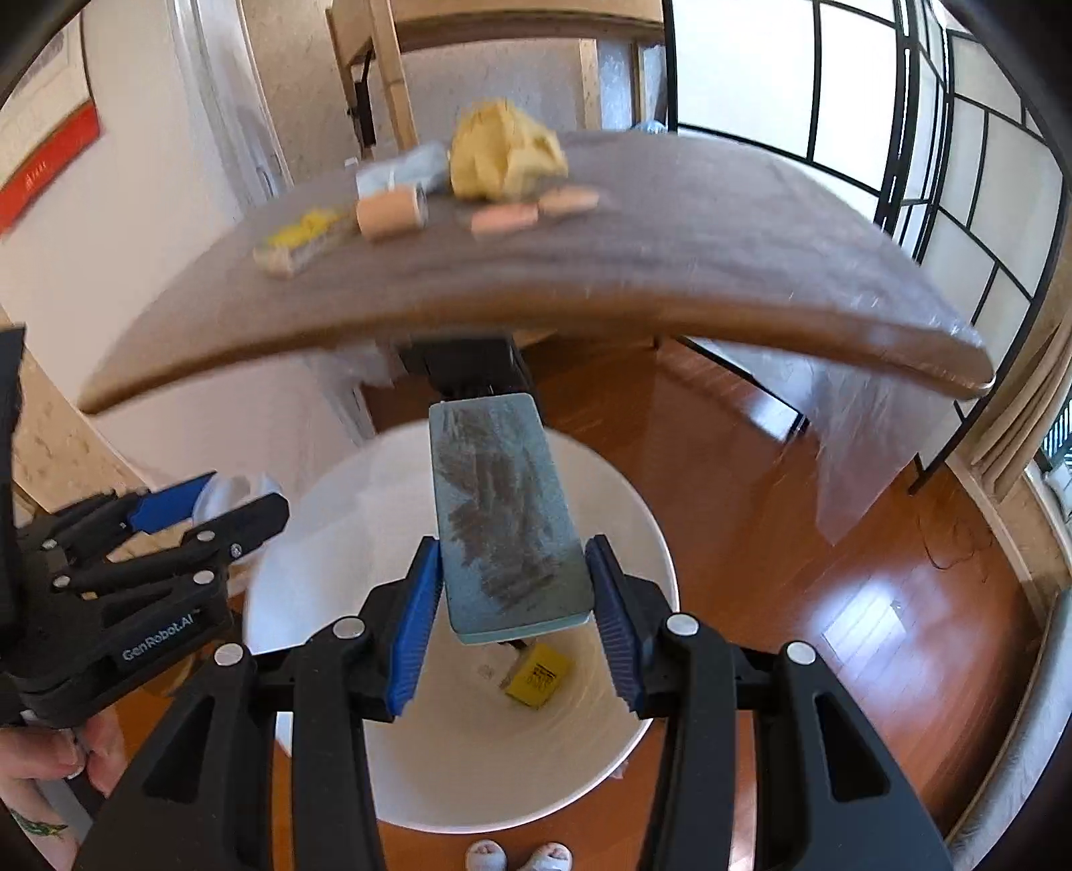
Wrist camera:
Q: If a function returns true when its first argument is nearer the camera, does `check(the small yellow packet located at <540, 677>, the flat green sponge block located at <503, 510>)` return true?
A: No.
Q: If the image is read out row by row starting from the top, is the flat green sponge block located at <503, 510> reached after the small yellow packet located at <540, 677>?
A: No.
Q: At a constant speed, which of the flat green sponge block located at <503, 510> or the small yellow packet located at <540, 677> would the camera reach sooner if heading straight for it?
A: The flat green sponge block.
